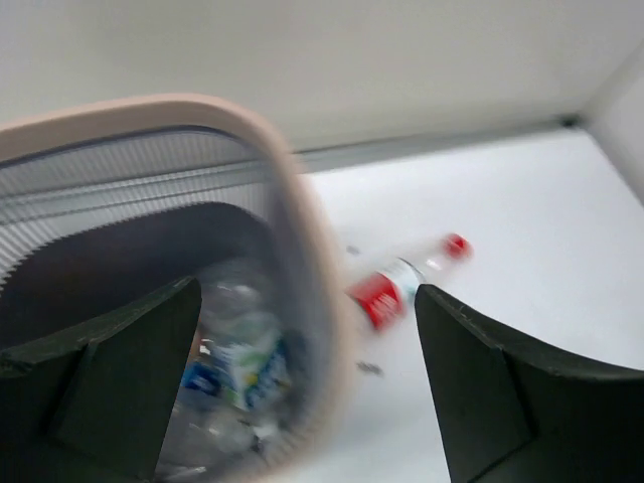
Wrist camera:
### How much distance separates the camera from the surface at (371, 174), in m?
Roughly 0.641m from the viewpoint.

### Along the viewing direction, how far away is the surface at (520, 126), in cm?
Estimated at 73.2cm.

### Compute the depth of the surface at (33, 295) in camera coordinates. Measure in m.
The surface at (33, 295) sits about 0.324m away.

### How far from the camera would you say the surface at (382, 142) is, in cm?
It's about 67.8cm away.

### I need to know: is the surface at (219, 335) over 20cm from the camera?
Yes.

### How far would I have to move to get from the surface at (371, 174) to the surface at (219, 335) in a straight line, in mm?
Looks like 373mm.

